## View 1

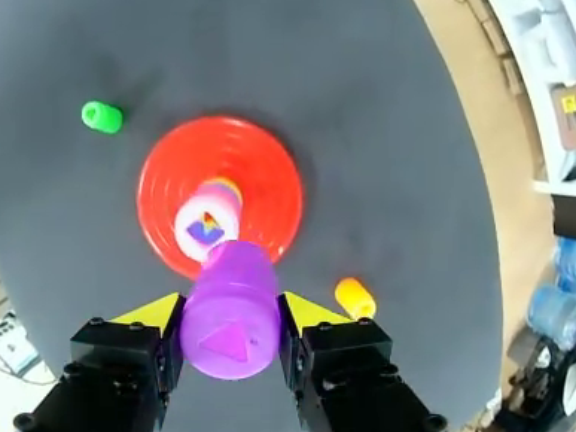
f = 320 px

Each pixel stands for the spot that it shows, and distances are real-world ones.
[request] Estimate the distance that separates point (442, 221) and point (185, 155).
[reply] 31.6 cm
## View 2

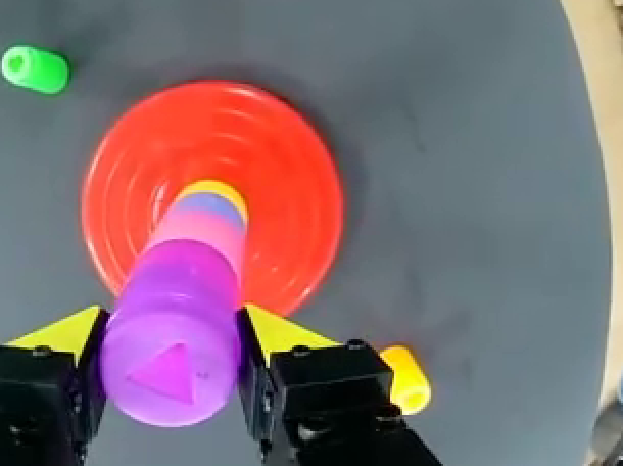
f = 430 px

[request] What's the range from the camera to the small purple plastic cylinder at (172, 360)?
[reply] 7.8 cm
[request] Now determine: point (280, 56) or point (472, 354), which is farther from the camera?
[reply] point (472, 354)
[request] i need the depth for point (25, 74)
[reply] 19.5 cm
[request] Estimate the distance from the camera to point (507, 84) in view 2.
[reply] 29.2 cm
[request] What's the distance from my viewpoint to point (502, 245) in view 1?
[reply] 123.7 cm
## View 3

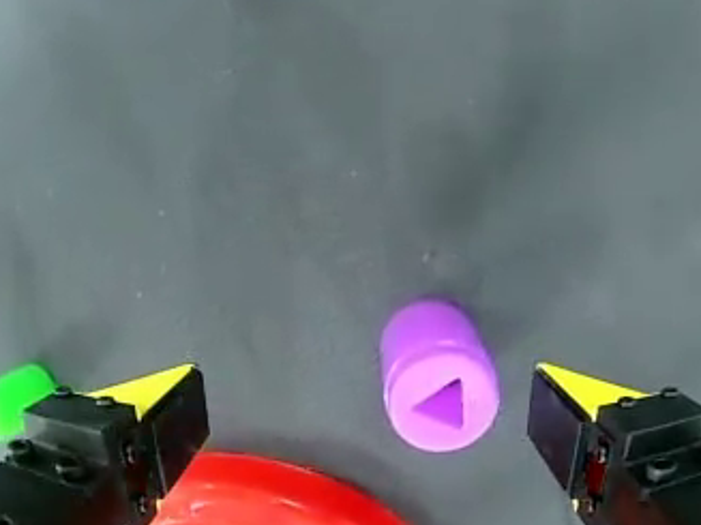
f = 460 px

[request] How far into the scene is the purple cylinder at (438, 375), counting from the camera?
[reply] 11.1 cm
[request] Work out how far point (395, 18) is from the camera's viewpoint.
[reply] 14.8 cm
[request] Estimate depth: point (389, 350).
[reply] 14.0 cm
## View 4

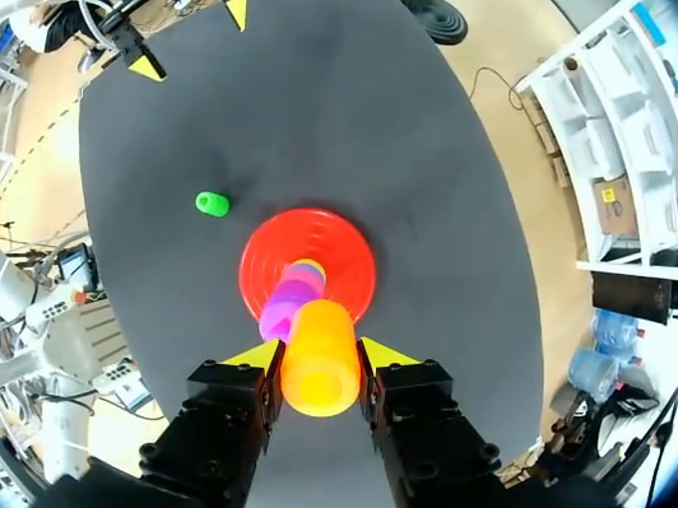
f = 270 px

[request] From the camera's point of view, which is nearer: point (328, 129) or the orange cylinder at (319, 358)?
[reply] the orange cylinder at (319, 358)
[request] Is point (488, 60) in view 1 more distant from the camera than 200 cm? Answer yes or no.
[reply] no
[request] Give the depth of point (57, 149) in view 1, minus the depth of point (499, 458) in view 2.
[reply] -8.9 cm
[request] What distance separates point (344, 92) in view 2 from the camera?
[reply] 27.6 cm
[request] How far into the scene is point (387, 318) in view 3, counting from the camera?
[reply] 16.1 cm
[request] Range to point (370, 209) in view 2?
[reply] 29.6 cm
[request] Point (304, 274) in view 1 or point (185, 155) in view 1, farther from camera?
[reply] point (304, 274) in view 1
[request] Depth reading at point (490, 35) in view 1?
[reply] 103.1 cm
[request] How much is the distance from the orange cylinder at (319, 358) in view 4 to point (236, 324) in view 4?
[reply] 28.9 cm
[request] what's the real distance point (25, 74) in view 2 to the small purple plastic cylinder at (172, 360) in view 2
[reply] 21.2 cm
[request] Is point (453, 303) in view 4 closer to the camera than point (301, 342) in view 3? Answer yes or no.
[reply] no
